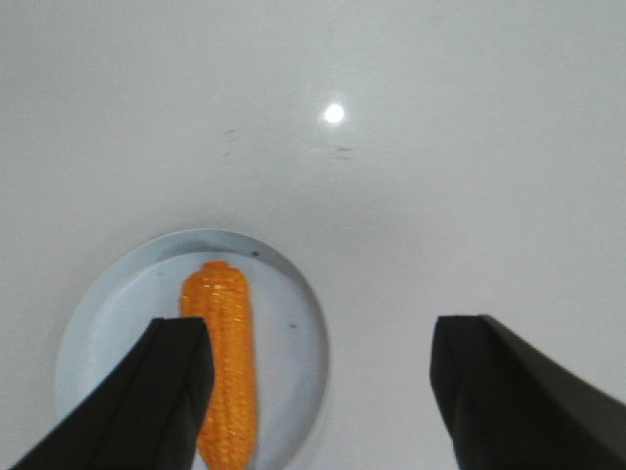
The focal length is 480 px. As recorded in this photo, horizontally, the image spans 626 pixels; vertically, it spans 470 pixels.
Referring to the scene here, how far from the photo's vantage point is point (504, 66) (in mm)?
382

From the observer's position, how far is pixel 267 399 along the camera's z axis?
1.066 feet

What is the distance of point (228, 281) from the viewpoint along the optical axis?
31.1cm

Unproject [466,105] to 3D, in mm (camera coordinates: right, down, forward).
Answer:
(121, -92, 375)

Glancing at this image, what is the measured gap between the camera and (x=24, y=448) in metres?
0.321

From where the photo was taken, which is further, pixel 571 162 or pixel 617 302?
pixel 571 162

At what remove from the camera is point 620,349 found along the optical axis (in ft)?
1.068

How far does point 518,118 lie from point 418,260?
5.39 inches

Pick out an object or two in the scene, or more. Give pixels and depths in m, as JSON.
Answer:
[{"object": "corn", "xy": [225, 368], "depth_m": 0.295}, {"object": "plate", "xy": [293, 314], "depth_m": 0.338}]

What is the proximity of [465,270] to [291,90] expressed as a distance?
7.51 inches

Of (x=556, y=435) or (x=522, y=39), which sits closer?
(x=556, y=435)

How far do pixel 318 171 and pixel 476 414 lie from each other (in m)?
0.292

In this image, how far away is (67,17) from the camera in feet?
1.330

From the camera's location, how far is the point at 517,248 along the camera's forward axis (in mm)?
345

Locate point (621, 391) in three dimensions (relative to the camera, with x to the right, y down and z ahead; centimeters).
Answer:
(20.5, 11.0, 31.9)

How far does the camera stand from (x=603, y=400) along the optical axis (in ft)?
0.247

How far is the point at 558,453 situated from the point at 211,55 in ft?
1.257
